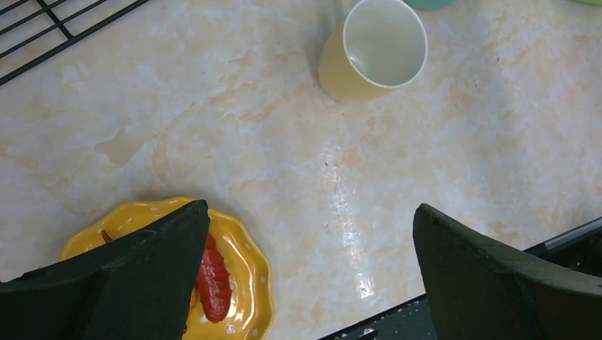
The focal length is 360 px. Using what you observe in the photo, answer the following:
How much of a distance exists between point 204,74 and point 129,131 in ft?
0.296

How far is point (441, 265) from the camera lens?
11.4cm

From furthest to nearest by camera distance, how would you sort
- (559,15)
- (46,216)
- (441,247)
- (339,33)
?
(559,15) > (46,216) > (339,33) > (441,247)

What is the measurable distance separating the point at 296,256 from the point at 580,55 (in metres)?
0.496

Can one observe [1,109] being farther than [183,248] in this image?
Yes

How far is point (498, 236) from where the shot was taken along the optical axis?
44.3 cm

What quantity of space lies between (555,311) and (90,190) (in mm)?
353

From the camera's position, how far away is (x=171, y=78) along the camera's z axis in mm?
346

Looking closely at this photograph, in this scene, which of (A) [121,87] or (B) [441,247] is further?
(A) [121,87]

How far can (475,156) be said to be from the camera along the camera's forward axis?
439 mm

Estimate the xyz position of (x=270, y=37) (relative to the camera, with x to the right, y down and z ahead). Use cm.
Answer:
(-3.2, -14.2, 37.5)

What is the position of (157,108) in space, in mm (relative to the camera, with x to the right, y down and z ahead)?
(-138, -60, 342)

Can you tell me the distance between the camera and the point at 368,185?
0.397m

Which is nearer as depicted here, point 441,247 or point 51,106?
point 441,247

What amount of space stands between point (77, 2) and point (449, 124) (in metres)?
0.415

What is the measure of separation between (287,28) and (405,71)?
0.141m

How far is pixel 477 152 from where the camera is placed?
1.441ft

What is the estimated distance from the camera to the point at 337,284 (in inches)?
15.07

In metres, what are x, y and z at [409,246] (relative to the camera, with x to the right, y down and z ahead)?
(0.126, 0.089, 0.408)

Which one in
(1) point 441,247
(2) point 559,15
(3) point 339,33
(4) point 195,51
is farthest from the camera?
(2) point 559,15

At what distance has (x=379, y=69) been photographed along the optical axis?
36.0cm

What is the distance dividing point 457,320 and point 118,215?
28.9 cm

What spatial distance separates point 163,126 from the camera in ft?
1.123
